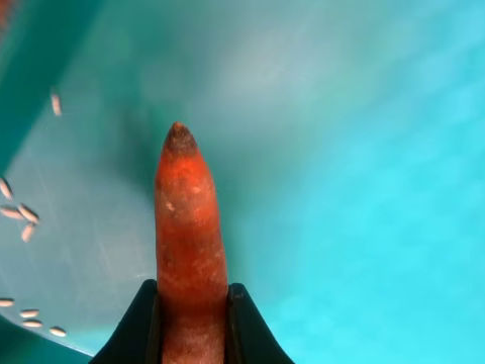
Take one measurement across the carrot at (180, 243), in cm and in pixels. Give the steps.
Actual span ≈ 1.6 cm
Opposite edges: (157, 244), (221, 242)
Span in the image = √((221 − 157)² + (244 − 242)²) = 64 px
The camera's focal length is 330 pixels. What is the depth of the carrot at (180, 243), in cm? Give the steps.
Distance = focal length × actual span ÷ span in the image = 330 × 1.6 ÷ 64 = 8.2 cm
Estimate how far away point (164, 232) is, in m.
0.083
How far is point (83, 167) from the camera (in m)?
0.106
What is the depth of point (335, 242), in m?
0.129
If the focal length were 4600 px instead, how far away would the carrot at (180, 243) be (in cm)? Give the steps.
Distance = focal length × actual span ÷ span in the image = 4600 × 1.6 ÷ 64 = 115.0 cm
